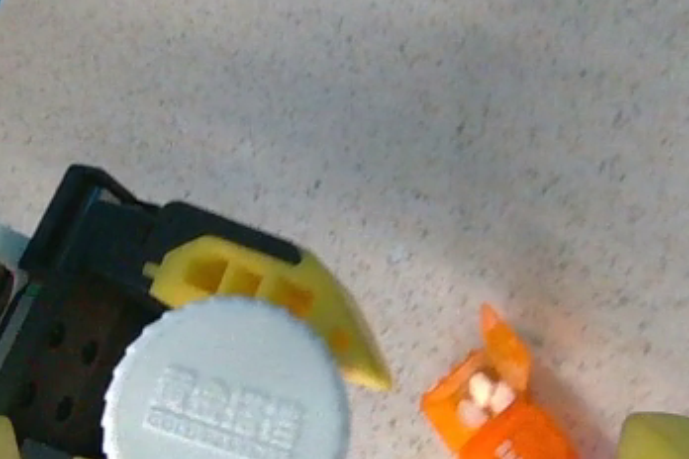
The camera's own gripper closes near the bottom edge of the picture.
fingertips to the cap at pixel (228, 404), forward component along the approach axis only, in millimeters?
29 millimeters

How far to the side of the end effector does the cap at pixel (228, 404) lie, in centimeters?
left 1.4 centimeters

